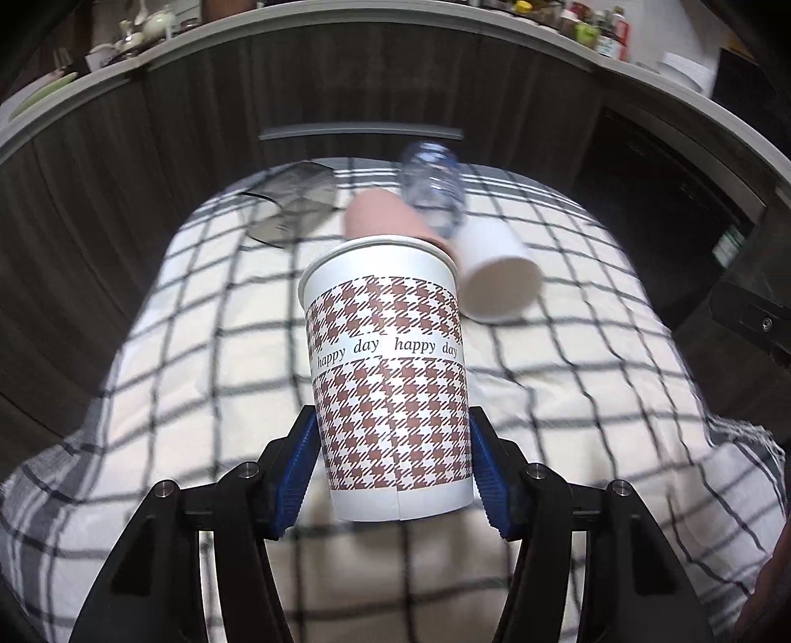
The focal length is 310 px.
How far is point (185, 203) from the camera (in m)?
0.811
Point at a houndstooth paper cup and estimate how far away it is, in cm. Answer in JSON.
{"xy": [377, 300], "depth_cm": 9.7}
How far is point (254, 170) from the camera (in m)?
0.774
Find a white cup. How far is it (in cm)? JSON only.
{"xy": [498, 275], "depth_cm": 20.2}
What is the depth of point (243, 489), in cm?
6.4
